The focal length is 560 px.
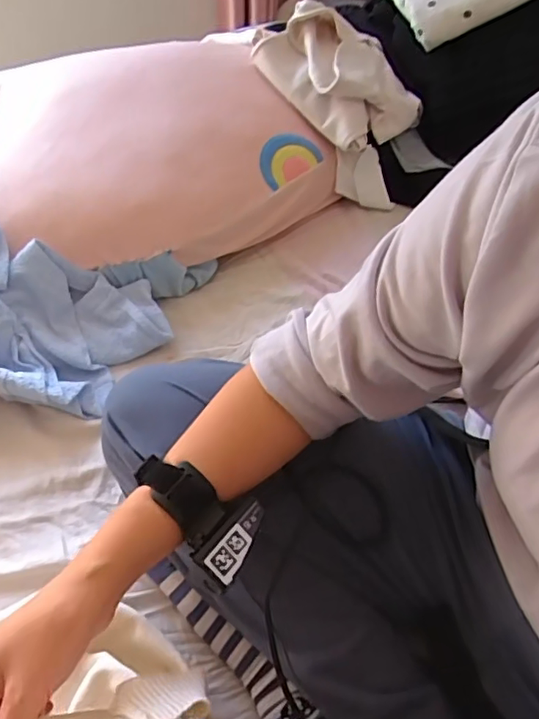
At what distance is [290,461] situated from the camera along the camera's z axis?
45.1 cm

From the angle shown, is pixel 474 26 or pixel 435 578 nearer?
pixel 435 578

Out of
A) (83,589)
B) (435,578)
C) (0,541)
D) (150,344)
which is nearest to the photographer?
(83,589)

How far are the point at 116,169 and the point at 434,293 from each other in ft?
1.78

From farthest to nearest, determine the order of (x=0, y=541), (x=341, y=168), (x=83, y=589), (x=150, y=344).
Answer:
(x=341, y=168) → (x=150, y=344) → (x=0, y=541) → (x=83, y=589)

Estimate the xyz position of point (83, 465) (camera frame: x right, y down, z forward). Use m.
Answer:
(-0.203, 0.115, 0.595)

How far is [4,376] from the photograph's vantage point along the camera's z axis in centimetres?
58.5

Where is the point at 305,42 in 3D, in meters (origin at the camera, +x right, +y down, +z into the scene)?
(0.052, -0.463, 0.813)

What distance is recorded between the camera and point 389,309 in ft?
1.12

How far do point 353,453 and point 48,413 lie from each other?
365 millimetres

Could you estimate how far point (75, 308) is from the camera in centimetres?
68.4

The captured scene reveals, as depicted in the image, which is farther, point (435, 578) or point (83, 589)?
point (435, 578)

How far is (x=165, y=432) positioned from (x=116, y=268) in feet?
1.04

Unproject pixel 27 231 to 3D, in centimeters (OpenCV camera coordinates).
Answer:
(-30.0, -15.9, 67.8)

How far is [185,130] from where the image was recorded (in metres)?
0.75

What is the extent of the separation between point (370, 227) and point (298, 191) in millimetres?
138

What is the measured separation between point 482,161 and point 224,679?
464mm

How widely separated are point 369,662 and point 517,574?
13.8 centimetres

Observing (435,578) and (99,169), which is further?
(99,169)

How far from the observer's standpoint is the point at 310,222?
0.86m

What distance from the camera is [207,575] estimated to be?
1.245 feet

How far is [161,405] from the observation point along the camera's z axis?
0.47 metres

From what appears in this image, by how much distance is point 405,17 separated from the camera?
87.4 centimetres
